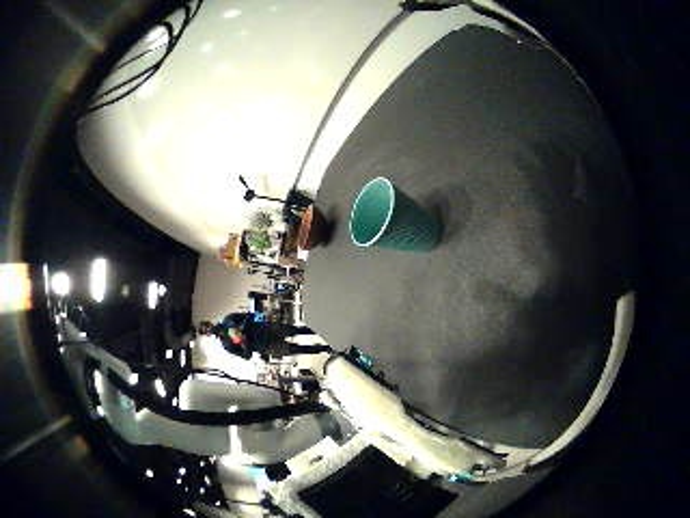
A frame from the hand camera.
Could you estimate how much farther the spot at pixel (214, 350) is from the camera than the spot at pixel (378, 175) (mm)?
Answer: About 3742 millimetres
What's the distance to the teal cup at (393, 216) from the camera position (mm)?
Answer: About 153 millimetres
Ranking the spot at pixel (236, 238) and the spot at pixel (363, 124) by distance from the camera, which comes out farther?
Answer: The spot at pixel (236, 238)
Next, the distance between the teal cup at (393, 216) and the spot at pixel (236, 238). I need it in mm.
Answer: About 3030 millimetres
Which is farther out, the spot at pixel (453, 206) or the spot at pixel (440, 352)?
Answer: The spot at pixel (453, 206)
